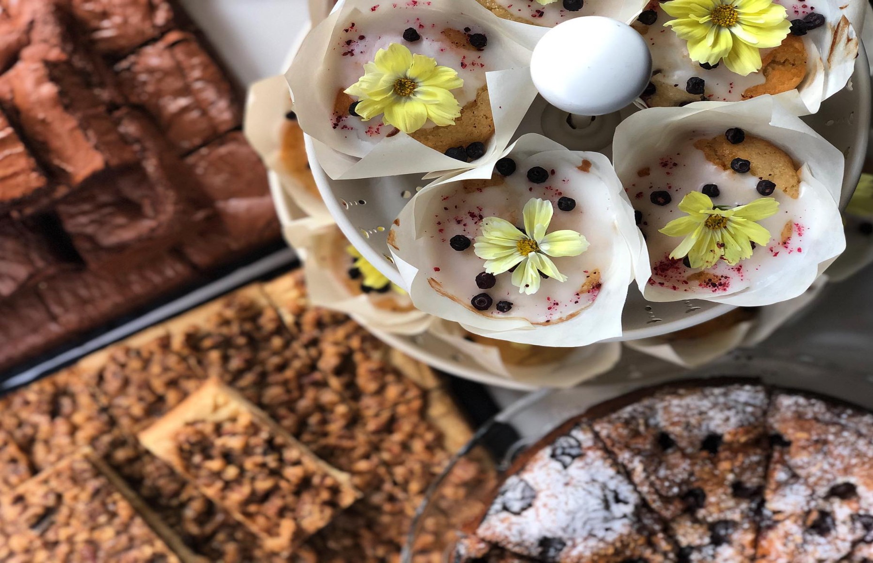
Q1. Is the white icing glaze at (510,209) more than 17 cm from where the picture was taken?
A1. Yes.

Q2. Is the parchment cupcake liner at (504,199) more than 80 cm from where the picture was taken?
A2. No.

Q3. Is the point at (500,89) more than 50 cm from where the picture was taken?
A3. No.

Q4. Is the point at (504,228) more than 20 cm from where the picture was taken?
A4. Yes.

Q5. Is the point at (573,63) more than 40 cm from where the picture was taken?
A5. No.

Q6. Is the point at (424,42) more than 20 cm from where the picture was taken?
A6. Yes.

